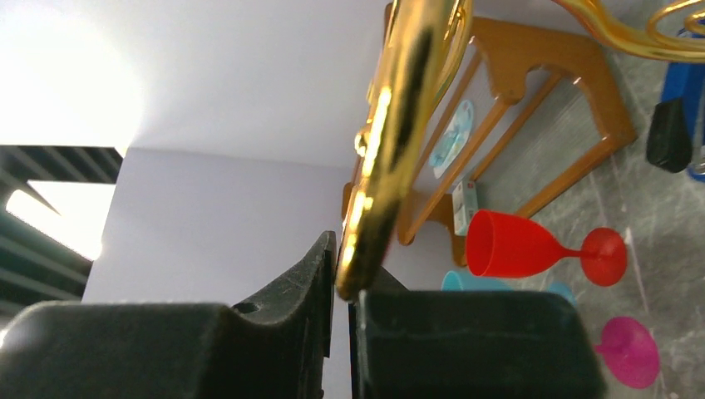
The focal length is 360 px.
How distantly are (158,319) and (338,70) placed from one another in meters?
0.638

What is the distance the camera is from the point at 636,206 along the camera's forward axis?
16.41 inches

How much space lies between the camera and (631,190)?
1.397 feet

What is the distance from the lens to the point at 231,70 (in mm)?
647

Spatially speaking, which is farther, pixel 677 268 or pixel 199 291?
pixel 199 291

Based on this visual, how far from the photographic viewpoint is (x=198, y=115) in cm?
78.8

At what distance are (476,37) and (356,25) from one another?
0.586 feet

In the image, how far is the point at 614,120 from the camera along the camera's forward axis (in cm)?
43.3

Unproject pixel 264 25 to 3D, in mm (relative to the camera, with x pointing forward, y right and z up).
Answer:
(550, -144, 264)

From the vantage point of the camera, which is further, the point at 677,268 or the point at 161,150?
the point at 161,150

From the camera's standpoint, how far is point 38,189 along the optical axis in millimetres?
1055

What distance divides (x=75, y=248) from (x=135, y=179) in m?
1.888

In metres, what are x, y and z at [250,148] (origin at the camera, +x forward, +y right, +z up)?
(0.901, -0.271, 0.124)

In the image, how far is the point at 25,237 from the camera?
2.198 metres

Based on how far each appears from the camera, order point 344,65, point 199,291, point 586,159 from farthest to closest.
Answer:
point 199,291 > point 344,65 > point 586,159

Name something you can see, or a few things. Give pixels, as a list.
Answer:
- wine glass rack [395,116]

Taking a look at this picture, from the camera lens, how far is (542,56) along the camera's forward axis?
1.536 ft

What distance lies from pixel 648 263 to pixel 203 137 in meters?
0.874
